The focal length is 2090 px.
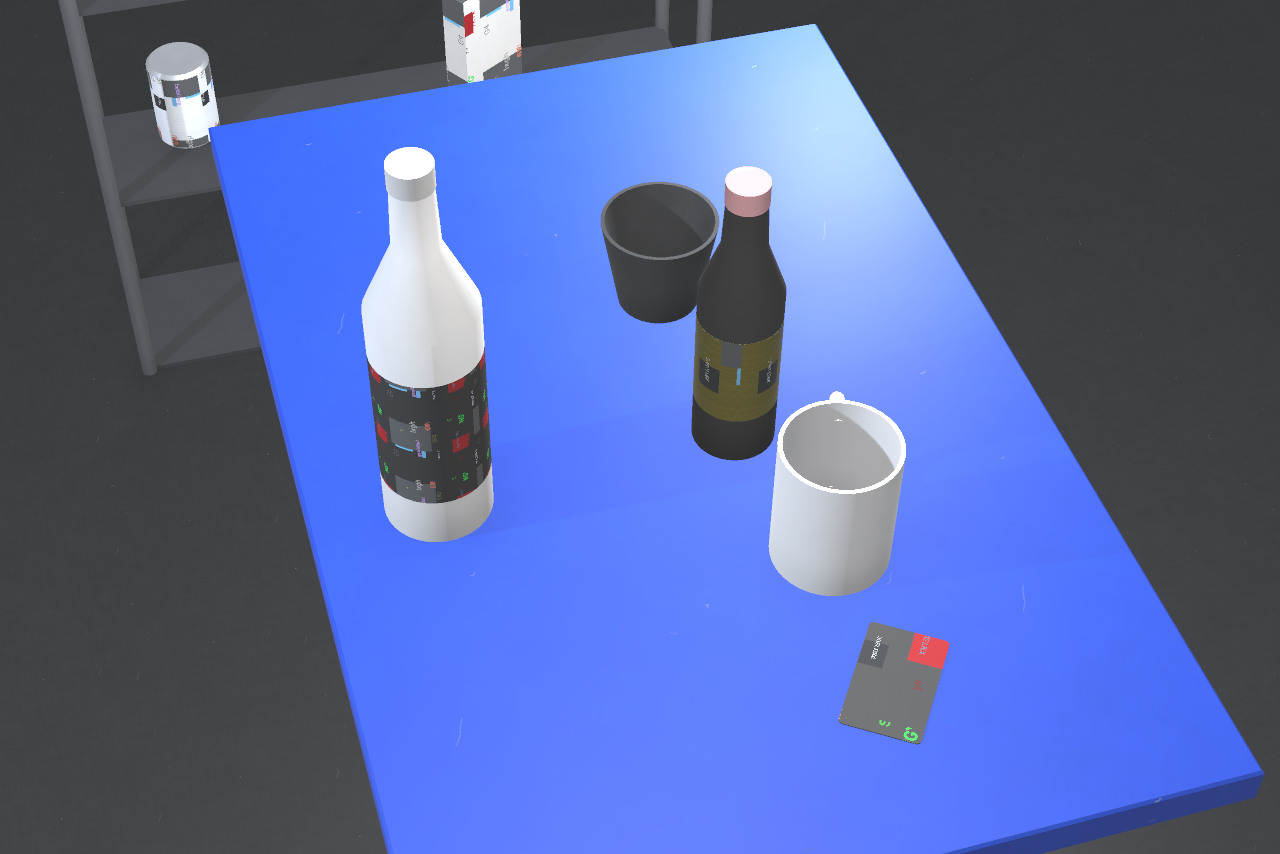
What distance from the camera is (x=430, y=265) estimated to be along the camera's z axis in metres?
1.275

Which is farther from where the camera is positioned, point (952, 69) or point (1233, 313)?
point (952, 69)

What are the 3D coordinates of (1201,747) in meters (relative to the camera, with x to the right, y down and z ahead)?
(0.354, 0.202, 1.319)

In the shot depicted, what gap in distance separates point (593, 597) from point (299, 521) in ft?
3.821

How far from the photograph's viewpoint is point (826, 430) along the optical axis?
139.8 cm

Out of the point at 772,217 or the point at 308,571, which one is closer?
the point at 772,217

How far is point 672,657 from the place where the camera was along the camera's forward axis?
1363 millimetres

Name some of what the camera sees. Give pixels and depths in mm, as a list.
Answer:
- card [894, 683]: 1349 mm
- mug [834, 522]: 1345 mm

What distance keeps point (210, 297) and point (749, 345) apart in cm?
150.3

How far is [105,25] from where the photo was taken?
10.422 ft

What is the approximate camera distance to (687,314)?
5.199ft

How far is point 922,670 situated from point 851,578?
0.078 metres

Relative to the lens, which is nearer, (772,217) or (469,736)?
(469,736)

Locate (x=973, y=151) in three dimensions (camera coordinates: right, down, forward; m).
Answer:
(0.477, -0.394, 2.993)

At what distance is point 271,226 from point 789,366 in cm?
42.9

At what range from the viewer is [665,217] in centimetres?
159.0

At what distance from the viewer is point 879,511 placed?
1.349 metres

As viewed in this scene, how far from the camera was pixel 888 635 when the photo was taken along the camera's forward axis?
4.515ft
